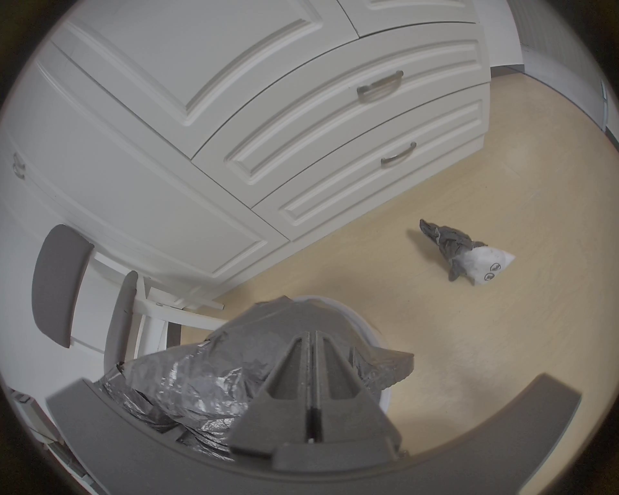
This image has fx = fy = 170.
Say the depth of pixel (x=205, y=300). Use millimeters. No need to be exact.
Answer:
From the lens, pixel (x=205, y=300) is about 644mm away.
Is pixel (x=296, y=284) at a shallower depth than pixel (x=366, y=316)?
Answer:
No
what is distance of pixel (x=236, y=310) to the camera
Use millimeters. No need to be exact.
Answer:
The distance between the lens and pixel (x=236, y=310) is 662mm.
